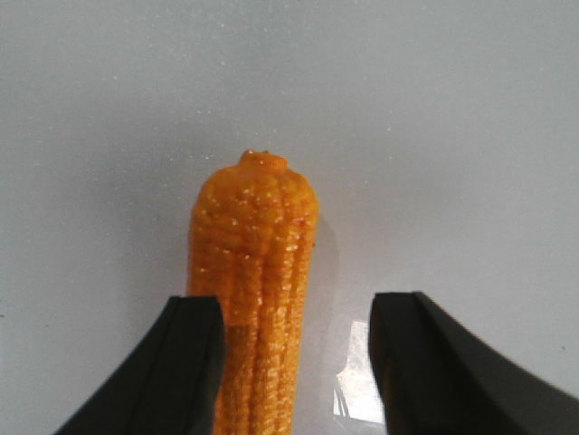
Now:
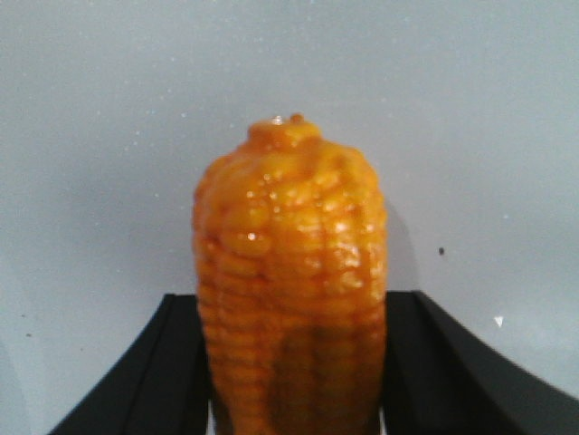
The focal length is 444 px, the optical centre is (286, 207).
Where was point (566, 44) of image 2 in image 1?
[382, 129]
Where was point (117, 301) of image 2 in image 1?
[93, 287]
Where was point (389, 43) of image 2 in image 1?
[283, 122]
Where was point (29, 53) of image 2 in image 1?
[46, 113]
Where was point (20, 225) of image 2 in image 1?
[24, 231]
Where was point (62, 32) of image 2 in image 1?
[72, 101]
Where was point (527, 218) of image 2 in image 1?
[365, 229]
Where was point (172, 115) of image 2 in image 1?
[144, 158]
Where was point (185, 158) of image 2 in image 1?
[151, 186]
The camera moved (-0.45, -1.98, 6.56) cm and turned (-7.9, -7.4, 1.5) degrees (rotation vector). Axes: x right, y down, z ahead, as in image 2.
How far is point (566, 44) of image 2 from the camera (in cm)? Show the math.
In image 1: (382, 129)
Lens distortion: small
With the camera's turn undone = (382, 129) rotated by (7.9, 7.4, -1.5) degrees = (446, 56)
Shift in x = 446 - 566 = -120 px
Pixels from centre = 446 - 286 = 160 px
Depth = (focal length * move right - pixels from centre * move ahead) / shift = (444 * (-0.45) - 160 * 6.56) / (-120) = (-199.8 - 1049.6) / (-120) = -1249.4 / (-120) = 10.4 cm
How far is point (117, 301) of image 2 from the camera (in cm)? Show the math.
In image 1: (93, 287)
Lens distortion: small
With the camera's turn undone = (93, 287) rotated by (7.9, 7.4, -1.5) degrees = (162, 227)
Shift in y = 227 - 301 = -74 px
Pixels from centre = 227 - 207 = 20 px
Depth = (focal length * move down - pixels from centre * move ahead) / shift = (444 * (-1.98) - 20 * 6.56) / (-74) = (-879.12 - 131.2) / (-74) = -1010.32 / (-74) = 13.7 cm
